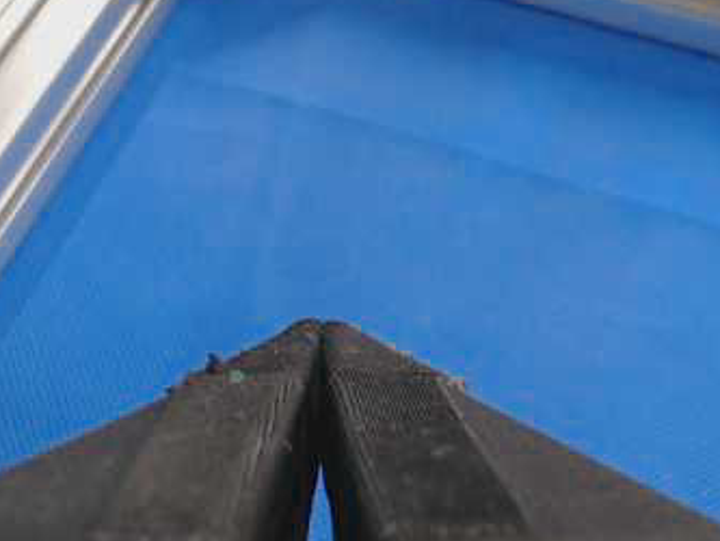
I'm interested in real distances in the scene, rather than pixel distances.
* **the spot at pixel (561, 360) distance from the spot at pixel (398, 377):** 0.158 m.
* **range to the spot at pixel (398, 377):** 0.123 m.
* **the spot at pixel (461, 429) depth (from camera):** 0.104 m.
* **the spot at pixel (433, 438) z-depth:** 0.101 m.
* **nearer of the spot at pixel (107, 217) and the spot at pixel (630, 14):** The spot at pixel (107, 217).
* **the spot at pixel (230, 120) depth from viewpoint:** 0.310 m.
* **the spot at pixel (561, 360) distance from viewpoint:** 0.276 m.
